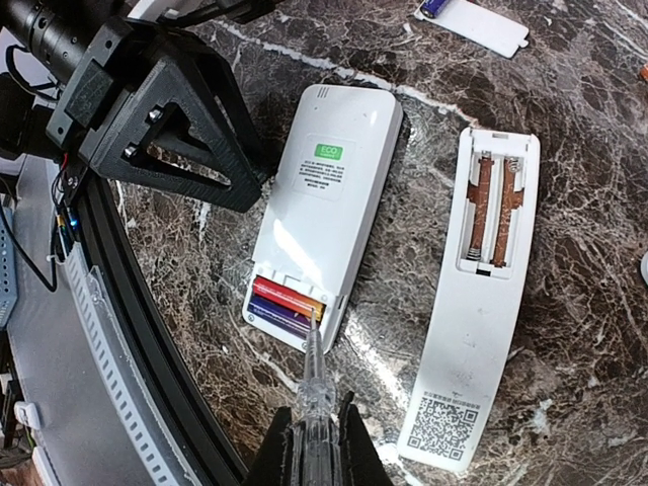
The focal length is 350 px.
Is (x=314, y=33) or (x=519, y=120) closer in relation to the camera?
(x=519, y=120)

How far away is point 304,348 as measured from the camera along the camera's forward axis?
16.8cm

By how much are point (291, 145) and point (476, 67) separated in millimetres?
107

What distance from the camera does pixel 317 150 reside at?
0.553ft

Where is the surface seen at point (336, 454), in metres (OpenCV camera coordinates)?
(0.005, 0.046, 0.067)

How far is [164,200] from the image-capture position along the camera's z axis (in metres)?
0.250

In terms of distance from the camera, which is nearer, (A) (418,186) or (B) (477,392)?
(B) (477,392)

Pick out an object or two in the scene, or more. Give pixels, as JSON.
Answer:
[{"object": "clear screwdriver", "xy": [316, 390]}]

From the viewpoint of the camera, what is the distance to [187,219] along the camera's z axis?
0.235 meters

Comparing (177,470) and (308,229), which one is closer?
(308,229)

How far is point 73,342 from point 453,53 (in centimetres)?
43.7

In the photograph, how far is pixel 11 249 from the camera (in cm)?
46.5

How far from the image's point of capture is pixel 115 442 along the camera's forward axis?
0.887 feet

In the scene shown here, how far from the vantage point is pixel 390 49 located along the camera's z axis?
172 millimetres

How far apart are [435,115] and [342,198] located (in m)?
0.064

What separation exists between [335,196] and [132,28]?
0.386 ft

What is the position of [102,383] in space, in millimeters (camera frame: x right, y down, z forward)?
(-209, 138, 281)

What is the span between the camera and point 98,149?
0.136 m
